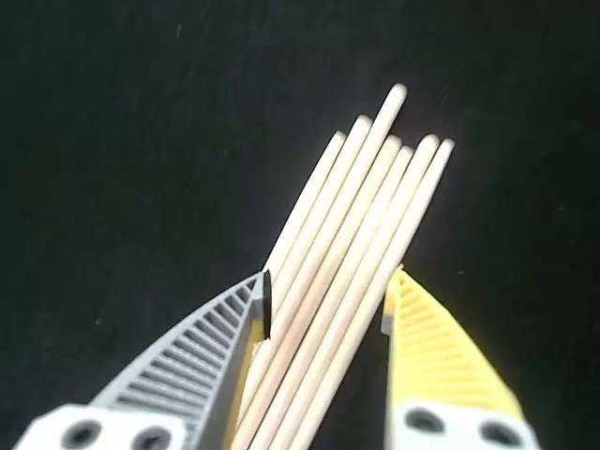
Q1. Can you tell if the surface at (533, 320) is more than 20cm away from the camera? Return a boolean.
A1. false

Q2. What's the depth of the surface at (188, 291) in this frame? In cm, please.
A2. 14.3

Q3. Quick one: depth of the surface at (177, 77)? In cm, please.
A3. 15.0

